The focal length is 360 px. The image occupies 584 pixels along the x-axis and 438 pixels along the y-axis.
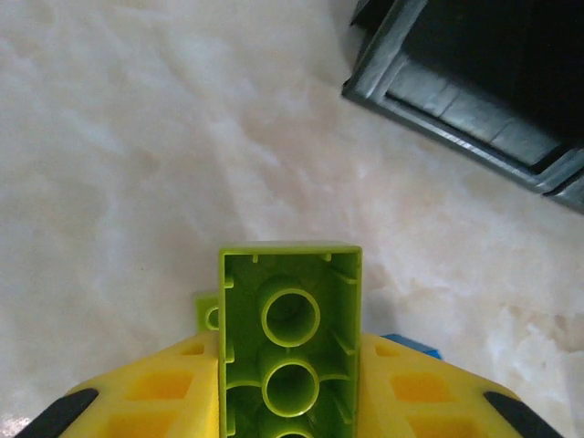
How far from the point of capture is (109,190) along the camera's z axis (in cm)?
14.8

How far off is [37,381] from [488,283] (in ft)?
0.731

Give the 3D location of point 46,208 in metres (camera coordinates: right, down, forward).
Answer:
(-0.095, -0.005, 0.141)

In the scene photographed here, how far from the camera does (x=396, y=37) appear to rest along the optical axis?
136 mm

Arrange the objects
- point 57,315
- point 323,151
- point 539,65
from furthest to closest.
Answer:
point 539,65 > point 323,151 > point 57,315

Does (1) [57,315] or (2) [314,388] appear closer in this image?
(2) [314,388]

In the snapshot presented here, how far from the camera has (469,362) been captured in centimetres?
19.6

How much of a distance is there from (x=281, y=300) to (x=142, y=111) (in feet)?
0.370

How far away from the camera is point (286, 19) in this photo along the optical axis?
0.581ft

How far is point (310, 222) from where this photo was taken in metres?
0.174

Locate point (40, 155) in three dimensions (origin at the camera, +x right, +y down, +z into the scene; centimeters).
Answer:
(-9.8, -2.7, 14.2)

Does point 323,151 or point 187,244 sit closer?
point 187,244

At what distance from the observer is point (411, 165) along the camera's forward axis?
0.193 meters

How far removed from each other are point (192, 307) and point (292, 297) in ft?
0.269

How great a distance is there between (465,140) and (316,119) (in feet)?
0.231

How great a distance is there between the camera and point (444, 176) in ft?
0.653

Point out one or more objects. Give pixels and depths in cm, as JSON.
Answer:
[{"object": "lime green lego", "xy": [290, 319], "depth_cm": 8.7}]

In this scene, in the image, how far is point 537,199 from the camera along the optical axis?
21.9 cm
